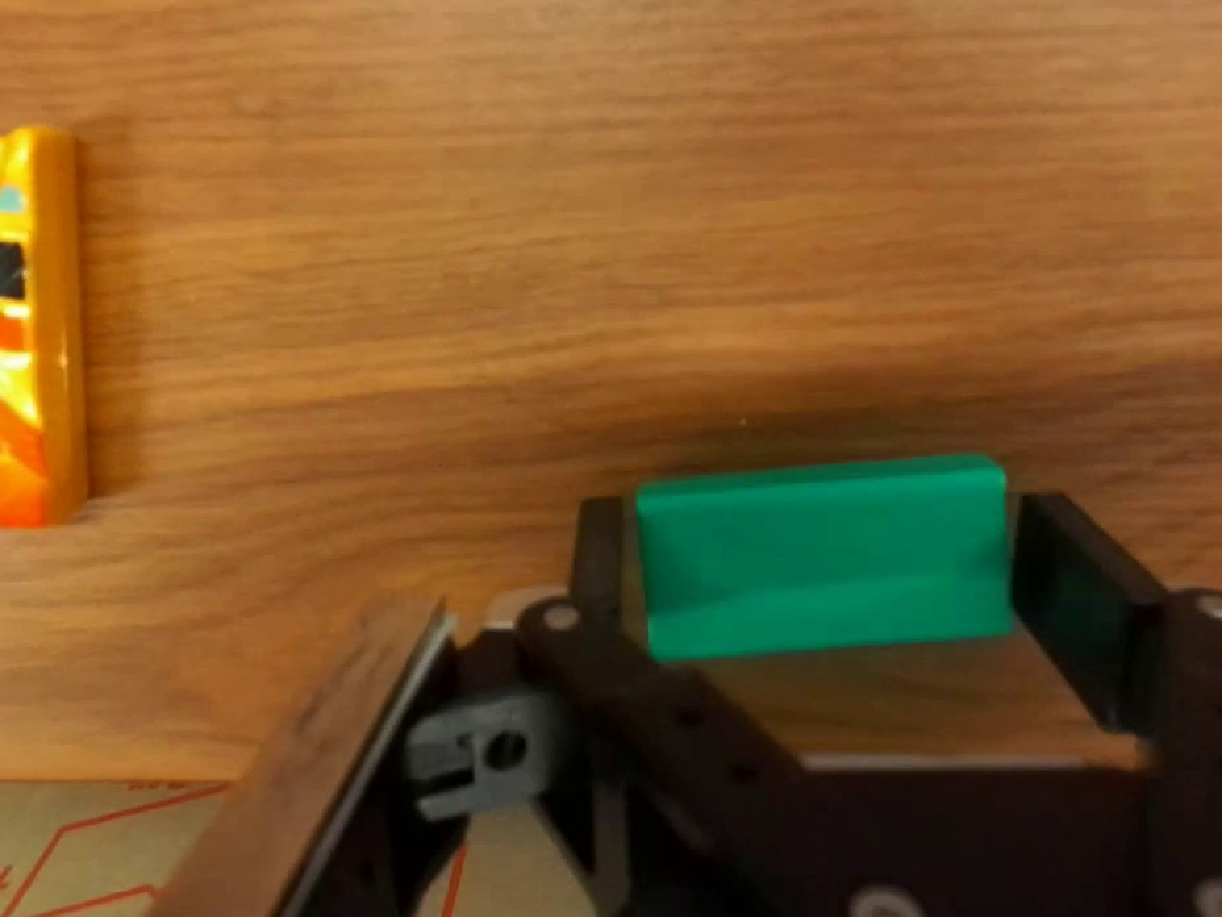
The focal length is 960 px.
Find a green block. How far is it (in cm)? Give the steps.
Position in the image: (820, 557)
Opposite edges: (643, 572), (1007, 543)
Size in pixels = sqrt((1007 - 643)^2 + (572 - 543)^2) = 365 px
Physical size ≈ 5.9 cm
Depth = focal length * physical size / size in pixels = 960 * 5.9 / 365 = 15.5 cm
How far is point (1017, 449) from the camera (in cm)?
17.5
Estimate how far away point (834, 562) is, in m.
0.16
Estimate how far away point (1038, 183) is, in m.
0.16
